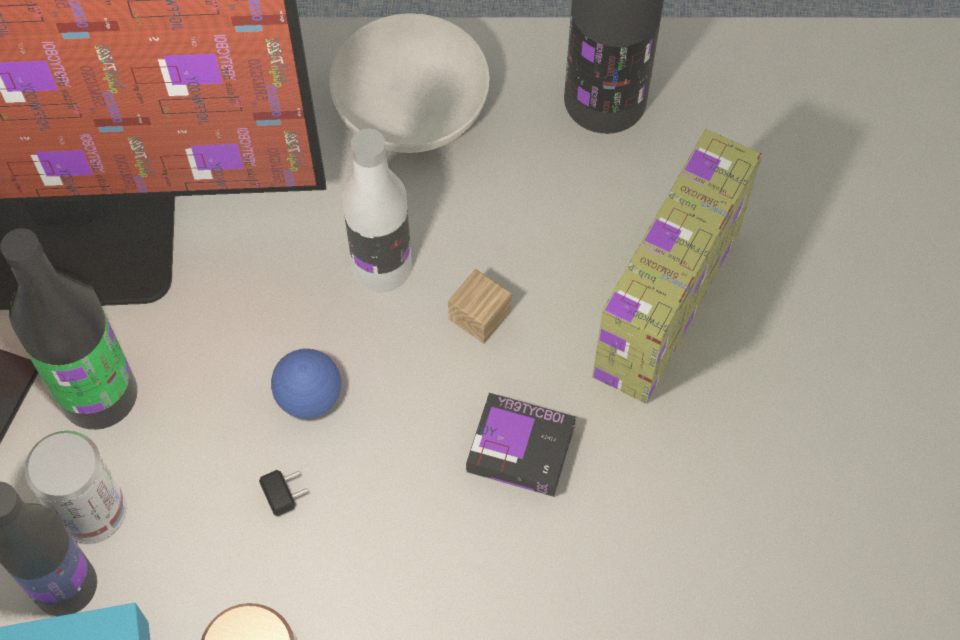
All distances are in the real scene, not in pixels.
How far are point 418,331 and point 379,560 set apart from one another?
237 millimetres

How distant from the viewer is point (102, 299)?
1.611m

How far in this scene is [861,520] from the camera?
59.90 inches

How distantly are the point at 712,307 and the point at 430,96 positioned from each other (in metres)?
0.376

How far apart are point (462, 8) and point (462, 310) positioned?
46.05 inches

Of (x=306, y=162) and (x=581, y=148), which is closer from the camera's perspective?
(x=306, y=162)

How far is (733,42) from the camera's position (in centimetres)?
175.8

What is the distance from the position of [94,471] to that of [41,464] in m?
0.047

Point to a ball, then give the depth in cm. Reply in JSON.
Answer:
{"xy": [306, 383], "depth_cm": 151.2}

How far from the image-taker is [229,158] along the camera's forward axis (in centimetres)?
153.2

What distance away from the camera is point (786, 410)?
1.570 metres

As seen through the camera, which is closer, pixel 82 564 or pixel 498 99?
pixel 82 564

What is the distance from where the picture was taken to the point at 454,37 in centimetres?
171.4

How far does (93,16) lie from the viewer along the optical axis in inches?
52.25

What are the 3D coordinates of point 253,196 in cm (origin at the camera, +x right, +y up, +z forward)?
(-23.3, 12.7, 167.4)

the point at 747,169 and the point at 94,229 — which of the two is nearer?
the point at 747,169

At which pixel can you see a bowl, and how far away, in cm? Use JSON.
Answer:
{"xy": [410, 81], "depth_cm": 173.1}

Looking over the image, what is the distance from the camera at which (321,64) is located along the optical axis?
174.5 centimetres

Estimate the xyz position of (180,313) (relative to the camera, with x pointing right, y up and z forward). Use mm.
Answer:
(-297, 6, 1615)
